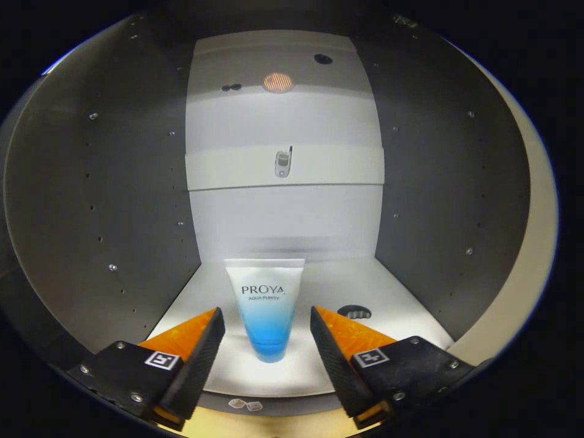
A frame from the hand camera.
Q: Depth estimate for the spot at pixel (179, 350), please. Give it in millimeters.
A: 61 mm
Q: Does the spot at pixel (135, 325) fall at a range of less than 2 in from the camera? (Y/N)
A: N
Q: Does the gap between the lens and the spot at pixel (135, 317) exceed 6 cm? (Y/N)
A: Y
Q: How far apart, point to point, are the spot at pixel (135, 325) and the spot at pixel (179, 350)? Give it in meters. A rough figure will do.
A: 0.16 m
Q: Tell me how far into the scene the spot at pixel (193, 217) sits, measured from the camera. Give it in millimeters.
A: 341 mm
